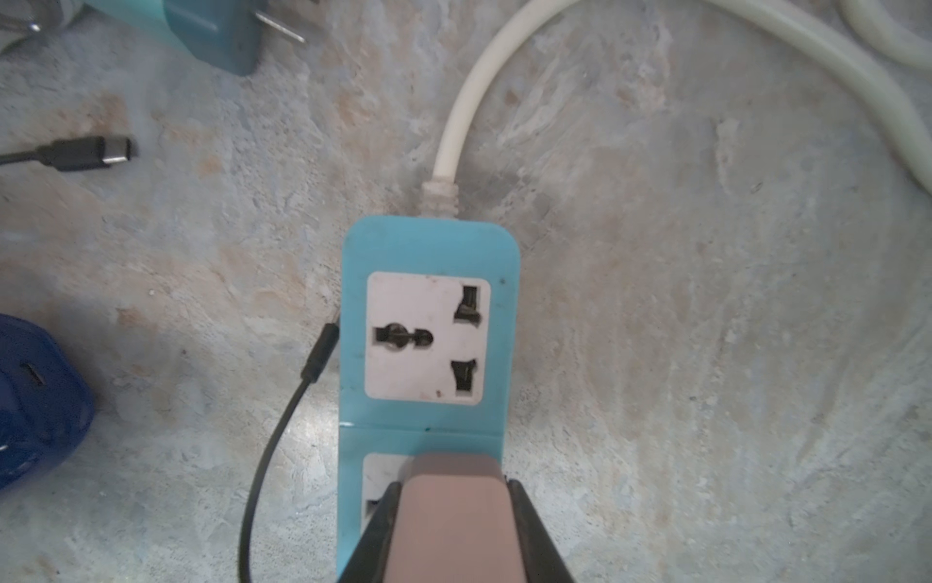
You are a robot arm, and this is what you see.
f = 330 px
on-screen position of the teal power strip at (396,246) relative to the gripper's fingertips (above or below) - above
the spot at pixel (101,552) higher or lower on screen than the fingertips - lower
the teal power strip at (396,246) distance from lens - 3 inches
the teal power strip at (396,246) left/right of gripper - left
